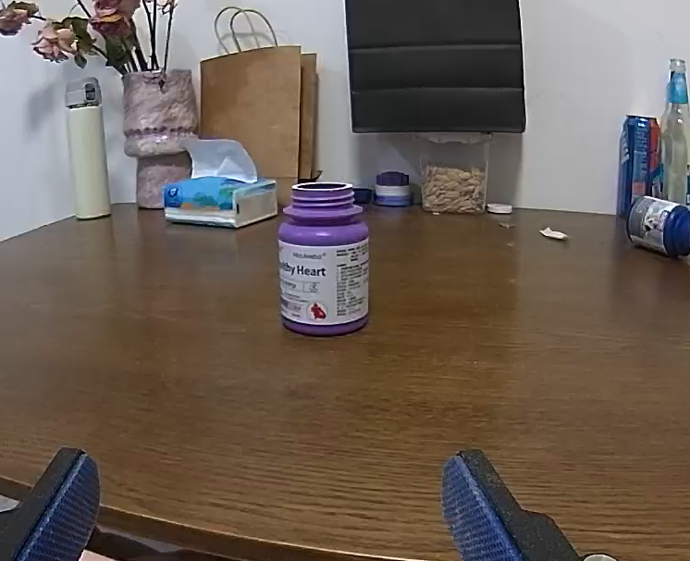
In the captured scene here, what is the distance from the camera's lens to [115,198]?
1.025 meters

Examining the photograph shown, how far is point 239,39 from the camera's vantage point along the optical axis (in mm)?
903

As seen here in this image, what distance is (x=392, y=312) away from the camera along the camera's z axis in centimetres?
43.2

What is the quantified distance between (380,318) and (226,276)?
7.06 inches

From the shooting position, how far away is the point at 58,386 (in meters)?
0.307

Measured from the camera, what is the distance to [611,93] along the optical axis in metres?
0.816

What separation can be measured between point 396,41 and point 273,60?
206mm

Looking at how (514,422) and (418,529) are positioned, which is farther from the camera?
(514,422)

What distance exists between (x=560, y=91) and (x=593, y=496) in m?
0.772

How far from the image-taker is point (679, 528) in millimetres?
187

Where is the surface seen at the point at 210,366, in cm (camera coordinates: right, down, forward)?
(-8.3, 5.3, 34.2)

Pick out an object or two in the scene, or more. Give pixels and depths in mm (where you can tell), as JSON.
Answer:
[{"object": "purple bottle", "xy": [324, 259], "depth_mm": 367}, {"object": "tissue box", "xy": [220, 204], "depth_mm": 727}, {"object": "wooden table", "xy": [188, 396], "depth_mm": 304}, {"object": "cream flask", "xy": [88, 162], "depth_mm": 830}, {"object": "brown paper bag", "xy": [264, 105], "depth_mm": 857}, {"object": "clear jar", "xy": [453, 174]}]

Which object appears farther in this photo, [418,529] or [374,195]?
[374,195]

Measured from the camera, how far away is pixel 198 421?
0.277 meters

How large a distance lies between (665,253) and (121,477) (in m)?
0.615

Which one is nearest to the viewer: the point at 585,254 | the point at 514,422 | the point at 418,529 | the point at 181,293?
the point at 418,529

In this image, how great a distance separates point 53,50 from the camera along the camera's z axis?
0.756 m

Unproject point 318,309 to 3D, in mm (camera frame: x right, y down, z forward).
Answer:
(-17, 19, 377)
